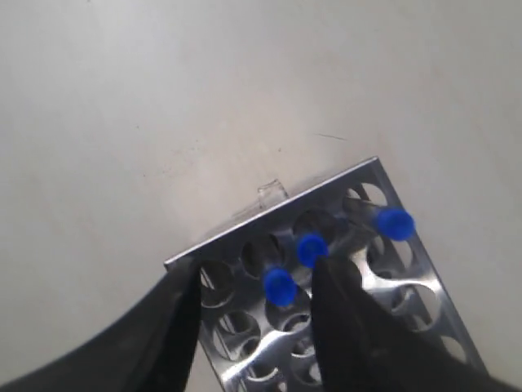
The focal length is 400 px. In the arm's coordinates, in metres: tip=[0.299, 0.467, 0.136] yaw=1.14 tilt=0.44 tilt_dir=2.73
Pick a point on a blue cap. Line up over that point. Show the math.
Blue cap: at (312, 247)
Where the gripper would land: (256, 261)
Offset right in the picture: about 0.021 m
Offset up in the picture: about 0.010 m
Picture right, in the arm's axes = (cos(yaw), sin(yaw)) = (cos(1.14), sin(1.14)) = (0.418, 0.909)
Picture up, in the arm's axes = (-sin(yaw), cos(yaw)) = (-0.909, 0.418)
Move = offset right * picture right + offset up * picture up = 0.021 * (0.418, 0.909) + 0.010 * (-0.909, 0.418) = (0.000, 0.023) m
Goal = tip + move = (0.299, 0.467) + (0.000, 0.023) = (0.299, 0.490) m
Length of the move = sqrt(0.000^2 + 0.023^2) = 0.023 m
Already lined up (within 0.02 m)? 0.023 >= 0.02, so no
